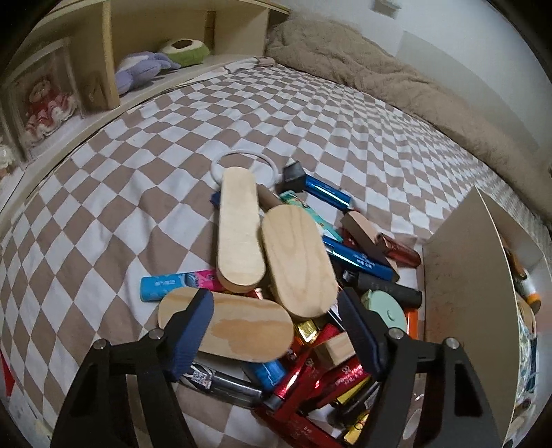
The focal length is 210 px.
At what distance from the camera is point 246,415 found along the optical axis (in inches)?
4.22

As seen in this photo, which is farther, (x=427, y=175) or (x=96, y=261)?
(x=427, y=175)

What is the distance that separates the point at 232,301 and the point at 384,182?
300 millimetres

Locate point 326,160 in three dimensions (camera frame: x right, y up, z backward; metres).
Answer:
(0.082, 0.117, -0.305)

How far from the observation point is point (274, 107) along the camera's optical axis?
378 millimetres

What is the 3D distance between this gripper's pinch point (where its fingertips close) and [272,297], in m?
0.025

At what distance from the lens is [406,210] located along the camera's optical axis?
271mm

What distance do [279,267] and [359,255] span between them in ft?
0.285

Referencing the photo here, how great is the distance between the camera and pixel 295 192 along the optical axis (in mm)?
244

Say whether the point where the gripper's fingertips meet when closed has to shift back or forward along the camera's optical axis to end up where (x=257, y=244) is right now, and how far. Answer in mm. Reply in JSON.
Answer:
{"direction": "forward", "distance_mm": 32}

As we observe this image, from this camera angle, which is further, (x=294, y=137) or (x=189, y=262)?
(x=294, y=137)

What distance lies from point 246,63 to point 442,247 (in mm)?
731

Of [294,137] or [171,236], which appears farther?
[294,137]

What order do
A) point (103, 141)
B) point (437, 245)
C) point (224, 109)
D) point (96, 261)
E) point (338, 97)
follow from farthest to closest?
point (338, 97)
point (224, 109)
point (103, 141)
point (437, 245)
point (96, 261)

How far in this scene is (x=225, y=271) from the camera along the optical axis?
14.3cm

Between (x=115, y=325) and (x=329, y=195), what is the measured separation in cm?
25.7

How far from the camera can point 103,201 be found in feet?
0.578

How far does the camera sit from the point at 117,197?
0.597ft

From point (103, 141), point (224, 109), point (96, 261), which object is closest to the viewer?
point (96, 261)

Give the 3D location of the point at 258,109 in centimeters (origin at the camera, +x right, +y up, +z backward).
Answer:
(-2.9, 24.8, -35.9)

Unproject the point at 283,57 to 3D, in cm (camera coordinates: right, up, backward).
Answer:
(3.8, 70.4, -61.1)

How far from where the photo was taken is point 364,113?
472mm

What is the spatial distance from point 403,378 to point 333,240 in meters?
0.153

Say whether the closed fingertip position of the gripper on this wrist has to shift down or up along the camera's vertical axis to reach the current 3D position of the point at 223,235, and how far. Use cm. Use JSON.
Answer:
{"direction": "up", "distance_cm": 3.6}

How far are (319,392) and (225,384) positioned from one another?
63 mm

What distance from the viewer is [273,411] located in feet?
0.317

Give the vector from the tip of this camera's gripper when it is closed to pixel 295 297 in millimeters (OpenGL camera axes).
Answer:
(14, -6, -6)
